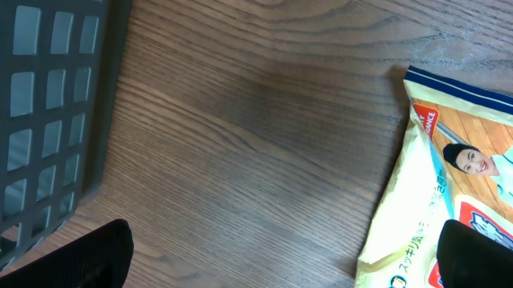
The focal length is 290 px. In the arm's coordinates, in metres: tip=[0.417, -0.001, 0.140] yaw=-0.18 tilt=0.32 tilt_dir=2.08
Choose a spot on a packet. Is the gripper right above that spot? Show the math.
Packet: at (479, 173)
Spot straight below the gripper: (316, 138)
Error right in the image ≈ 0.119 m
Error up in the image ≈ -0.017 m
Image right, in the arm's axes = (cos(yaw), sin(yaw)) = (cos(-0.18), sin(-0.18)) = (0.984, -0.179)
Image up, in the arm's axes = (-sin(yaw), cos(yaw)) = (0.179, 0.984)
Move = error right × image right + error up × image up = 0.119 × (0.984, -0.179) + (-0.017) × (0.179, 0.984) = (0.114, -0.038) m
New position = tip + move = (0.417, -0.001) + (0.114, -0.038) = (0.531, -0.039) m
Length of the move = √(0.114² + (-0.038)²) = 0.120 m
Lined up (within 0.02 m)? 0.120 ≥ 0.02, so no
